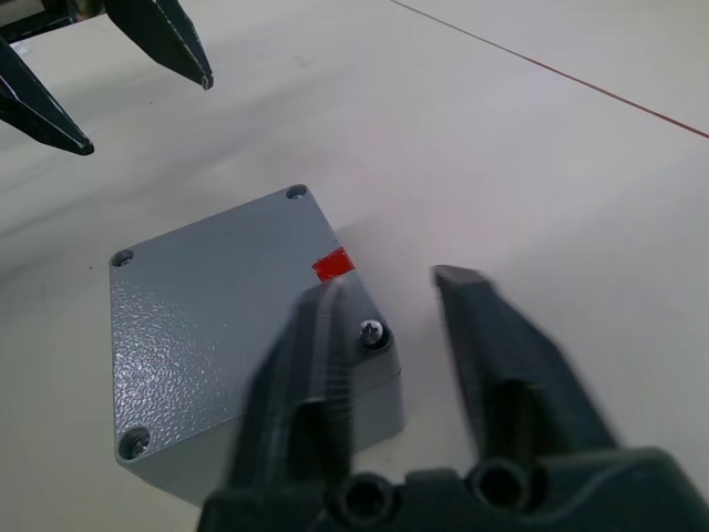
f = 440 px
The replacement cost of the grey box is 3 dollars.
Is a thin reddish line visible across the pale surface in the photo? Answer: Yes, a thin reddish line is visible across the pale surface.
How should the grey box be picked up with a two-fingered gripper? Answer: The box should be gripped firmly by two opposite sides, provided that the gripper opens wide enough, and lifted slowly while being kept level.
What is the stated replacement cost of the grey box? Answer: The stated replacement cost of the grey box is 3 dollars.
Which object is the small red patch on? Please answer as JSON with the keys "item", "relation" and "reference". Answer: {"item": "small red patch", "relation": "on", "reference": "grey box"}
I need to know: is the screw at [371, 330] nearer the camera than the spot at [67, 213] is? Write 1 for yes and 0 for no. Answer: 1
